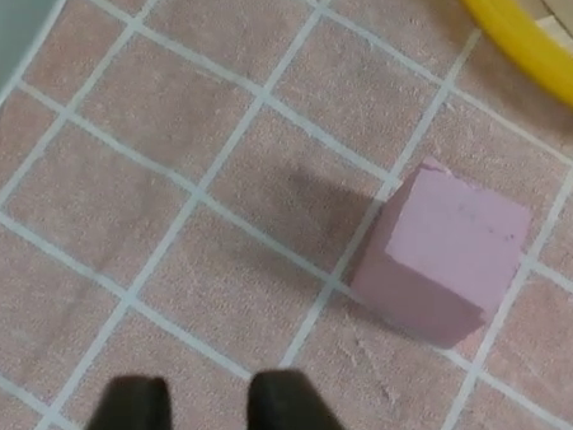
Relative to the camera, pixel (245, 345) sits at a depth of 33.9 centimeters.
The camera is separated from pixel (553, 169) by 38.7 centimeters.
Pixel (380, 284) appears at a camera distance of 33.7 centimeters.
Pixel (122, 163) sits 35.1 centimeters from the camera.
The direct distance between pixel (248, 148) and pixel (245, 345) works out to 6.4 centimeters.
Along the camera's viewing axis, pixel (458, 111) is 38.7 centimeters out.
